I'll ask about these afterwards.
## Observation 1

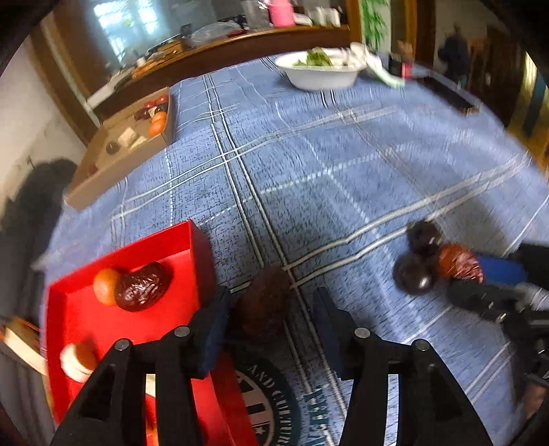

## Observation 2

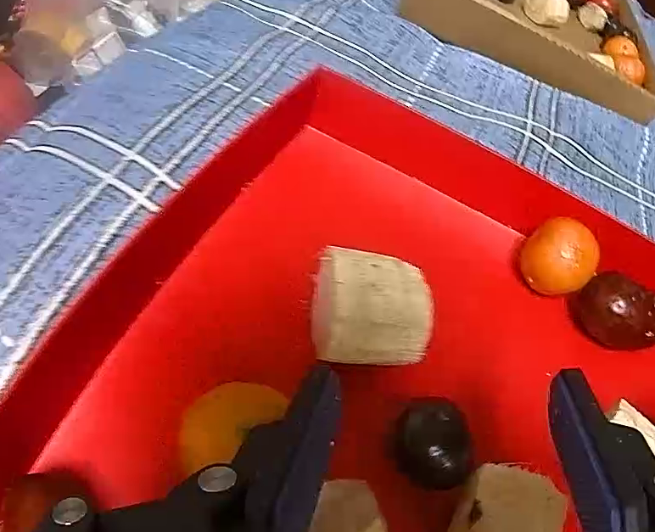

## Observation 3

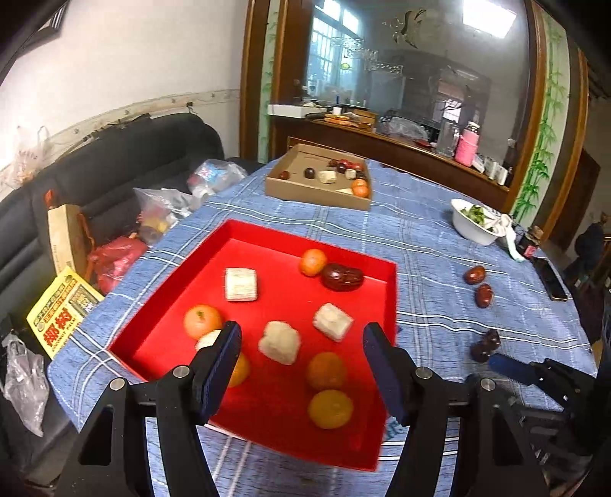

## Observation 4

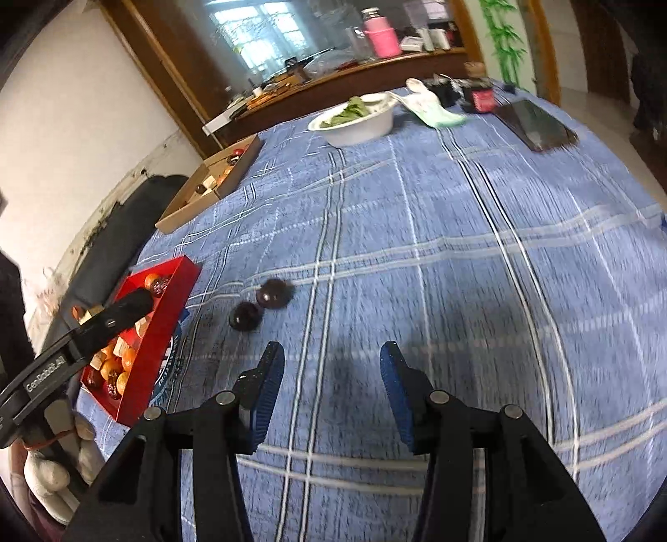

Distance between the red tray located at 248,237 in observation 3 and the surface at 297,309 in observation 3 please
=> 0.129 m.
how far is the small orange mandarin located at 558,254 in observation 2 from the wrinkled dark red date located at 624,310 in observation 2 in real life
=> 0.035 m.
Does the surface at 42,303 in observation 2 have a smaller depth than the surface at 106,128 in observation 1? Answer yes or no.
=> Yes.
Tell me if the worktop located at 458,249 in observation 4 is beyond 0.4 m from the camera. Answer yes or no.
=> No.
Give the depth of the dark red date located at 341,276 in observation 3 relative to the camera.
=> 0.258 m.
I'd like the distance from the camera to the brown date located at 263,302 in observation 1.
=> 0.113 m.
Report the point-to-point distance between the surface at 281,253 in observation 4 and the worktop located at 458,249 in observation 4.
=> 0.171 m.
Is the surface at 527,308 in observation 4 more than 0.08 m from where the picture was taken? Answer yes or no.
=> Yes.
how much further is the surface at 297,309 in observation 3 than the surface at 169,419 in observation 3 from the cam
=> 0.197 m.
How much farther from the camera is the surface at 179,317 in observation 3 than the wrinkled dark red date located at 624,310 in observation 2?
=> 0.038 m.
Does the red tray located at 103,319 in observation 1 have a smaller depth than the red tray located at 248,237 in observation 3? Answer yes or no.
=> Yes.
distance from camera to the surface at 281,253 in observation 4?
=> 0.260 m.
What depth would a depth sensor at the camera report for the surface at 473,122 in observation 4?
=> 0.280 m.
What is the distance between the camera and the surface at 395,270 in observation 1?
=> 0.127 m.
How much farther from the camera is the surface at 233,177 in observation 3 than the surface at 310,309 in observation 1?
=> 0.780 m.
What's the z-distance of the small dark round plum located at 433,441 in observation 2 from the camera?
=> 0.134 m.
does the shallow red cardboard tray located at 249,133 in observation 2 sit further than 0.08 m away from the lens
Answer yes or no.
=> Yes.
